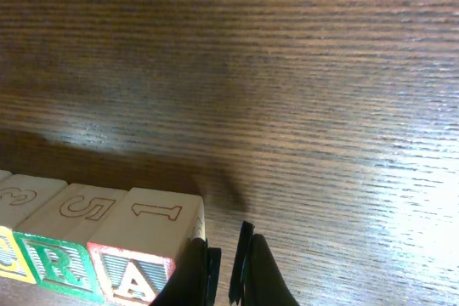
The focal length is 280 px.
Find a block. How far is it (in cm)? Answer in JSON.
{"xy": [137, 245], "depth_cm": 8.3}
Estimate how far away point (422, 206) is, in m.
0.085
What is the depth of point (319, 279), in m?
0.109
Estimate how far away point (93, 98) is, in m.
0.097
